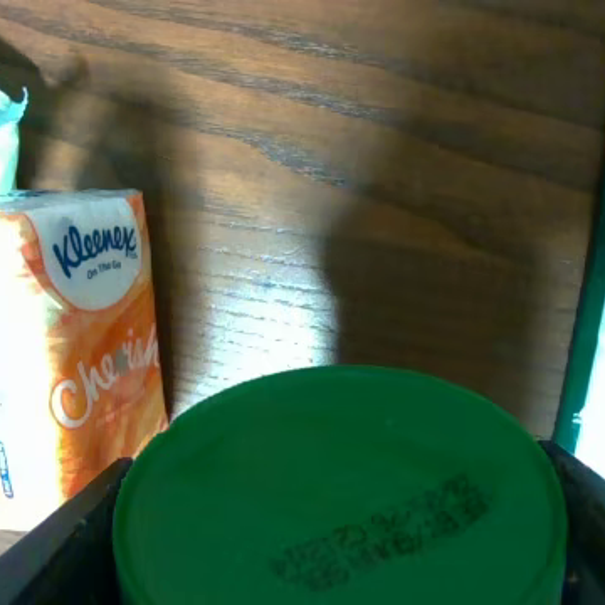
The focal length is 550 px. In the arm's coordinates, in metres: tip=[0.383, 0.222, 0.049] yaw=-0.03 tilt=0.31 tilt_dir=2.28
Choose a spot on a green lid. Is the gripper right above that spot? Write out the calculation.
Green lid: pixel (348, 486)
Where the gripper would land: (370, 387)
Offset right in the image ≈ 0.008 m (as if seen from straight overhead; perspective puts the point's pixel left of the landing spot)
Offset up in the image ≈ 0.011 m (as if seen from straight overhead; perspective puts the point's pixel below the landing spot)
Image right, in the arm's axes = (cos(yaw), sin(yaw)) = (cos(-0.03), sin(-0.03)) = (1.000, -0.030)
Image up, in the arm's axes = (-sin(yaw), cos(yaw)) = (0.030, 1.000)
Move = offset right * image right + offset up * image up = 0.008 * (1.000, -0.030) + 0.011 * (0.030, 1.000) = (0.008, 0.011) m
Target = tip + move = (0.383, 0.222) + (0.008, 0.011) = (0.391, 0.233) m
Distance to move = sqrt(0.008^2 + 0.011^2) = 0.014 m
Lined up (within 0.02 m)? 0.014 < 0.02, so yes
